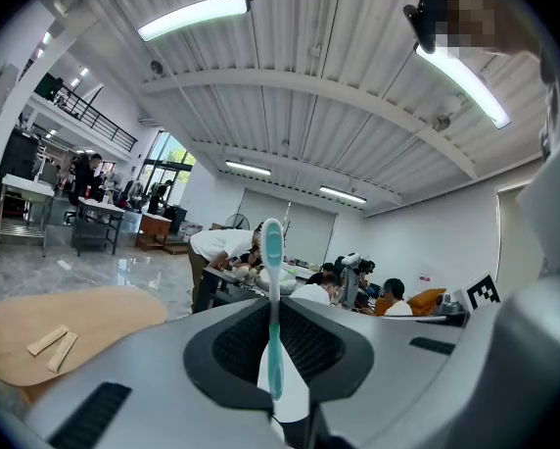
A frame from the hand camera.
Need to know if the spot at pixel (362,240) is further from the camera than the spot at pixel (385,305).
yes

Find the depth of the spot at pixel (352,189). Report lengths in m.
roughly 3.65 m

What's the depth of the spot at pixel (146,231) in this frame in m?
roughly 2.47 m

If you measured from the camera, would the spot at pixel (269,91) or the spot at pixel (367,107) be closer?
the spot at pixel (367,107)

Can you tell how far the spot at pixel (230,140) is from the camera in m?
roughly 2.97 m

